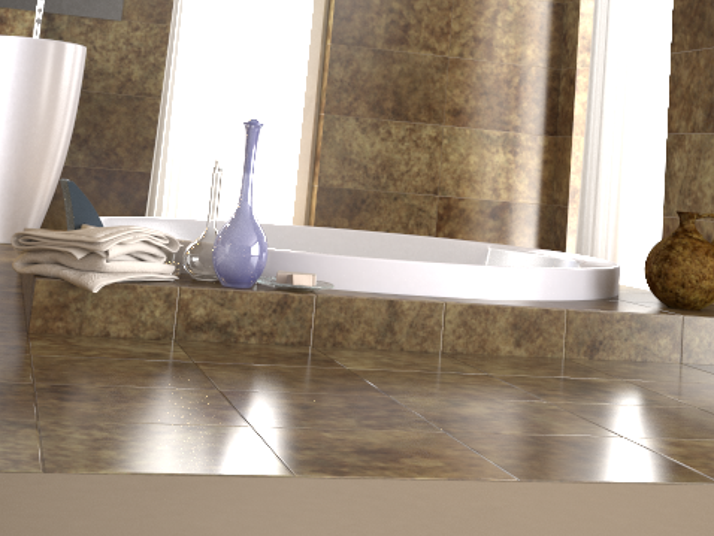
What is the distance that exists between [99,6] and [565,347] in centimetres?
355

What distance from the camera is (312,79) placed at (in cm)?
658

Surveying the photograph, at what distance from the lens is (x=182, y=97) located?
20.6 feet

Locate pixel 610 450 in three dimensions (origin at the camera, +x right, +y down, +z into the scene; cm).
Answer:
(42, 29, 227)

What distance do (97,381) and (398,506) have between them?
36.3 inches

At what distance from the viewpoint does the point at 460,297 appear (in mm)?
3505

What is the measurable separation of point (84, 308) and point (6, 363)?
19.2 inches

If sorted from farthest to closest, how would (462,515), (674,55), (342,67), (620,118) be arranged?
(342,67)
(620,118)
(674,55)
(462,515)

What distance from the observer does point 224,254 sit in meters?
3.23

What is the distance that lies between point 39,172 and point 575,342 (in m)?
3.12

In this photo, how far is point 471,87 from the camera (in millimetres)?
6696

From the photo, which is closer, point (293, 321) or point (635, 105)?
point (293, 321)

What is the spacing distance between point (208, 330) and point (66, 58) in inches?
115

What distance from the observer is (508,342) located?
341cm

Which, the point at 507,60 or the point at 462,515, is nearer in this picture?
the point at 462,515

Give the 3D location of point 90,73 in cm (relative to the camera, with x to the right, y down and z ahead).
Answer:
(-128, -92, 620)

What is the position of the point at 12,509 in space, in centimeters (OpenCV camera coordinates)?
(-40, 27, 163)

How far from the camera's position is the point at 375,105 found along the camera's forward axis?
21.6ft

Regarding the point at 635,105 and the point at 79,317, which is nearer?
the point at 79,317

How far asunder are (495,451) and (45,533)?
0.85 metres

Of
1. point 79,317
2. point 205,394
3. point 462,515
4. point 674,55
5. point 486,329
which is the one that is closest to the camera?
point 462,515

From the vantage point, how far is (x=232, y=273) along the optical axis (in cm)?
324

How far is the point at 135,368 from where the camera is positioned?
8.94 ft
